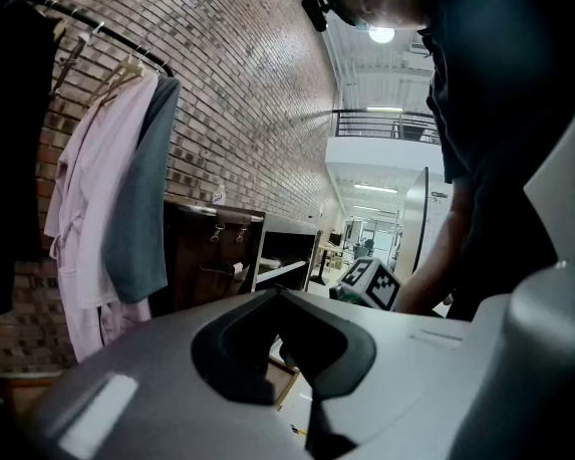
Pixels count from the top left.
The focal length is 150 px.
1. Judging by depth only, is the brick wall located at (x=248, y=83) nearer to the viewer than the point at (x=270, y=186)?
Yes.
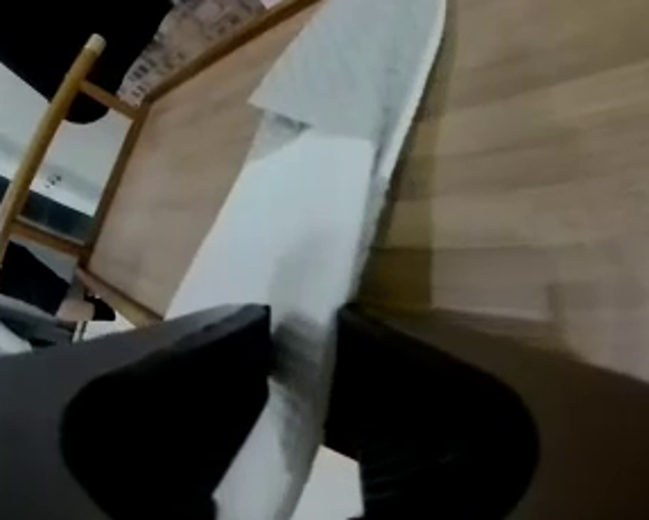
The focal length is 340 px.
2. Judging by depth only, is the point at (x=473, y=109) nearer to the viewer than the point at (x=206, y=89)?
Yes.
